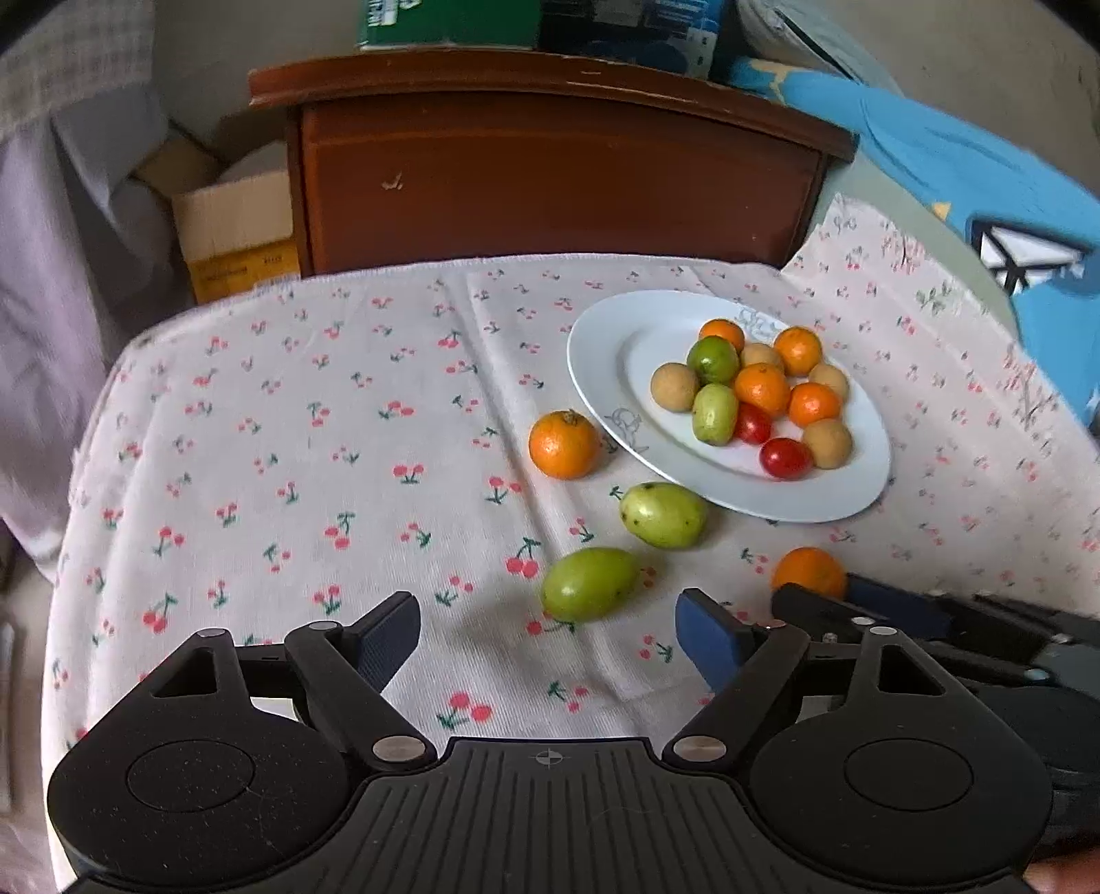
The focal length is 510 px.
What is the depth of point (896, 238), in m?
0.33
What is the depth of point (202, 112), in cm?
44.8
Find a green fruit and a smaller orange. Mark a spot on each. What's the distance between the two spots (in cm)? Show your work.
Green fruit: pixel (588, 584), depth ~ 17.3 cm
Smaller orange: pixel (564, 443), depth ~ 22.1 cm
Gap in the image plane ~ 5.1 cm
Depth gap = 22.1 - 17.3 = 4.8 cm
Total distance = sqrt(gap in the image plane**2 + depth gap**2) = sqrt(5.1**2 + 4.8**2) = 7.0 cm
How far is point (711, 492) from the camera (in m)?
0.22
